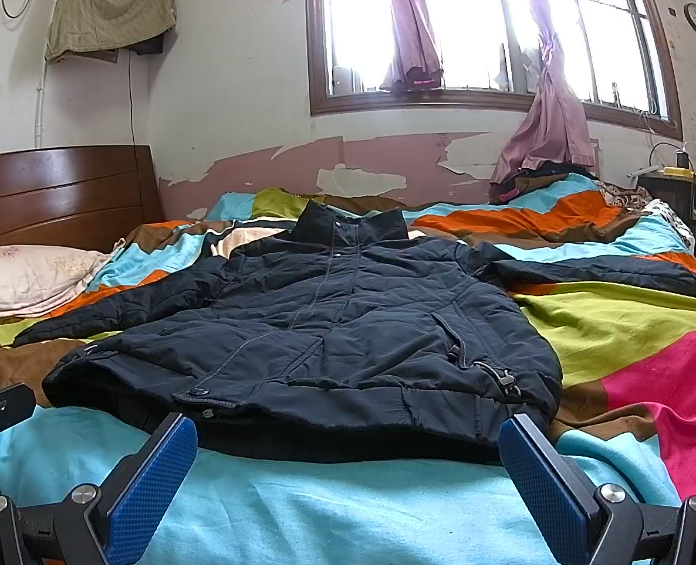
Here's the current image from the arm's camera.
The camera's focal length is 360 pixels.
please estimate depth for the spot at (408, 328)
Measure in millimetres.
The depth is 341 mm.

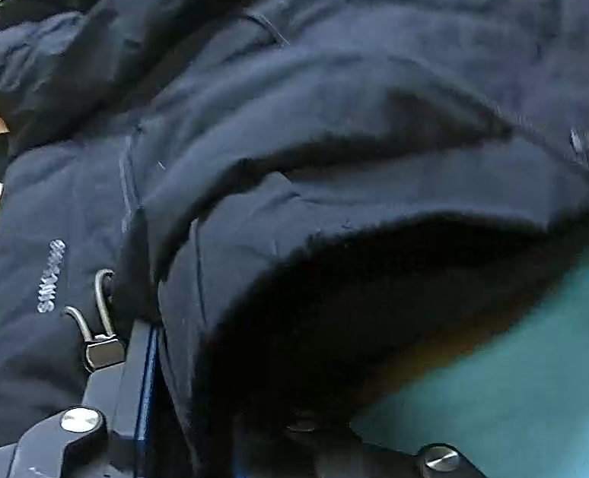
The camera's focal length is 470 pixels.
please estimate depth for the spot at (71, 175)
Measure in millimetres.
The depth is 272 mm.

